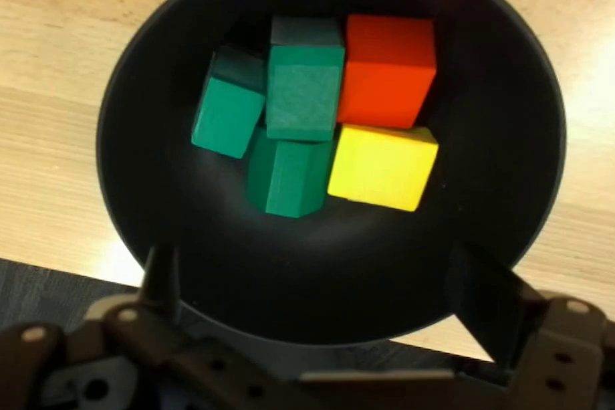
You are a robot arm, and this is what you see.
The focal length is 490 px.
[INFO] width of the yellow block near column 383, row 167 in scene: 4.0 cm
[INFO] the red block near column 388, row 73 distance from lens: 18.6 cm
